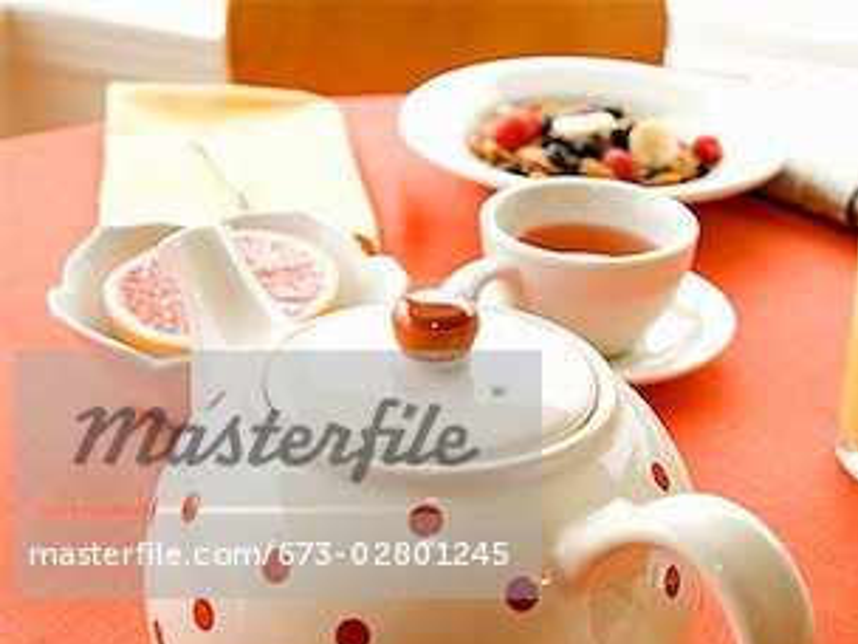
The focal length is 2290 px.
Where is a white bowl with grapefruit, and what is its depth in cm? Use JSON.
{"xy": [153, 295], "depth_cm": 100.7}
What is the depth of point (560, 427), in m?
0.77
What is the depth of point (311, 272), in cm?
104.2
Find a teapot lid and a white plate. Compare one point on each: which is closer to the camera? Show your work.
Teapot lid: at (436, 371), depth ≈ 77.3 cm
White plate: at (605, 86), depth ≈ 137.0 cm
Comparison: 77.3 < 137.0
Answer: teapot lid
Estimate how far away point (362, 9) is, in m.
1.53
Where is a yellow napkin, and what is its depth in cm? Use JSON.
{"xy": [255, 145], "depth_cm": 124.9}
